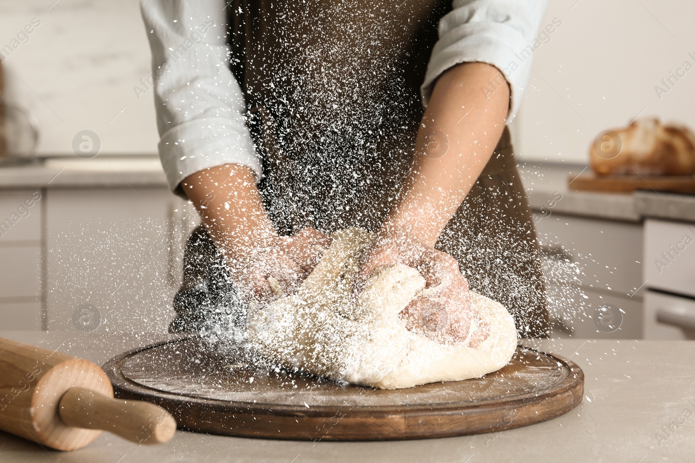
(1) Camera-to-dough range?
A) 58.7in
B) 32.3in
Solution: B
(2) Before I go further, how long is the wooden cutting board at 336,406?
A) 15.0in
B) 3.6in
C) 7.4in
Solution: A
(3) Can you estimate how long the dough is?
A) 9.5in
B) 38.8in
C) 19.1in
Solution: A
